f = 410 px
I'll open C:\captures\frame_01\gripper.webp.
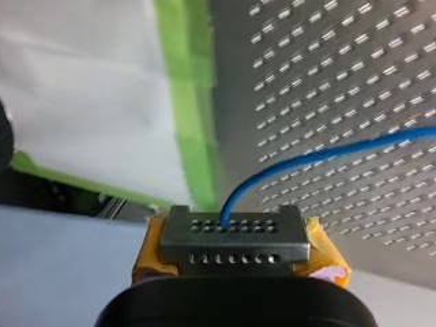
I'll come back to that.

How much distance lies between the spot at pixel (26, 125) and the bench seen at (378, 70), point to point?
Roughly 0.422 m.
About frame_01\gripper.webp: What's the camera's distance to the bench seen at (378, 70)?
Roughly 0.267 m.
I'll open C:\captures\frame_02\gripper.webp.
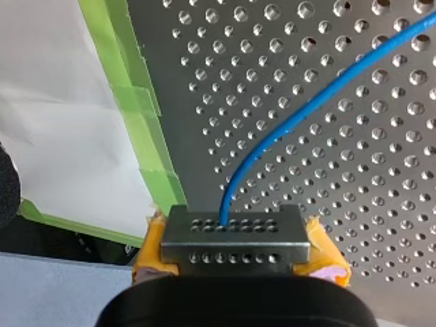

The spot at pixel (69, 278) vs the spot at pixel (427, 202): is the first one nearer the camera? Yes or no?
No.
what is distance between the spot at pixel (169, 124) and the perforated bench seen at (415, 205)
Roughly 0.197 m.
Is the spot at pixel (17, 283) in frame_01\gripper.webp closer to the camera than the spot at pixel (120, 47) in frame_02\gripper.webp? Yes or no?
No.
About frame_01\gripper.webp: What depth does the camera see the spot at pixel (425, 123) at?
Roughly 0.282 m.
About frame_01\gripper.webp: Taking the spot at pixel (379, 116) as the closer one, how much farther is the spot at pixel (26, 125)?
Roughly 0.224 m.
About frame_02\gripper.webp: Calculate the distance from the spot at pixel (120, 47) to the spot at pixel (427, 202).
Roughly 0.245 m.
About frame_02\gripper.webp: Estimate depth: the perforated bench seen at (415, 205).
Roughly 0.283 m.
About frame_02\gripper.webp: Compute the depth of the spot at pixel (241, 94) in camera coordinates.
Roughly 0.289 m.
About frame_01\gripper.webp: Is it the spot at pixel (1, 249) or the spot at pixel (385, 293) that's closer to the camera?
The spot at pixel (385, 293).
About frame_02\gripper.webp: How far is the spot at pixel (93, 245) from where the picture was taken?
Roughly 0.981 m.
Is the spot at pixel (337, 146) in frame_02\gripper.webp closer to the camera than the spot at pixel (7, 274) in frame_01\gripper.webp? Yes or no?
Yes.
